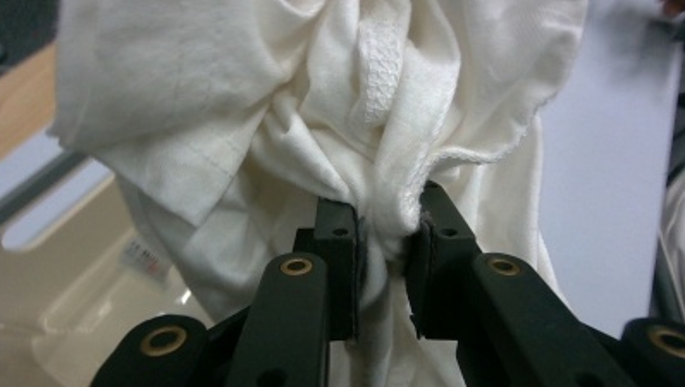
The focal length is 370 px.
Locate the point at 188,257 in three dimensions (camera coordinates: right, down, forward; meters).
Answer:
(-0.042, 0.018, 0.102)

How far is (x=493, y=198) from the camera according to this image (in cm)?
12.0

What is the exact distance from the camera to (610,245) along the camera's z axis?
0.32m

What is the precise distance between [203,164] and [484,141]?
72 millimetres

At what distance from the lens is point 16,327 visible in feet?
0.73

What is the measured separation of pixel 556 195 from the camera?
1.109ft

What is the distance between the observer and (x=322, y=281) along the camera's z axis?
0.225 ft

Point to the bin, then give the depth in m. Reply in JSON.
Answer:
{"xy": [55, 307], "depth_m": 0.242}

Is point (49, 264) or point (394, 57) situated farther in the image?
point (49, 264)

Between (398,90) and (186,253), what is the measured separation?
7.1 cm

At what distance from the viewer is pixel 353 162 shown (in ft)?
0.32

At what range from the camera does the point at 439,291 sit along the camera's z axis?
0.08m

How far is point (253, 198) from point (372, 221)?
38 millimetres

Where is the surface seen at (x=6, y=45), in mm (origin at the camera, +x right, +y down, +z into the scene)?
(-996, -438, 1103)

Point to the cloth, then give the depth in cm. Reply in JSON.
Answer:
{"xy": [322, 110], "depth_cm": 9.6}

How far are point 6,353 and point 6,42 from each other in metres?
1.31

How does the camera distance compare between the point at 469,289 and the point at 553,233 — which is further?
the point at 553,233

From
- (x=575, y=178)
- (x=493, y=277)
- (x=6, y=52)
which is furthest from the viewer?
(x=6, y=52)

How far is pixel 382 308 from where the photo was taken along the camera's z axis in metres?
0.10
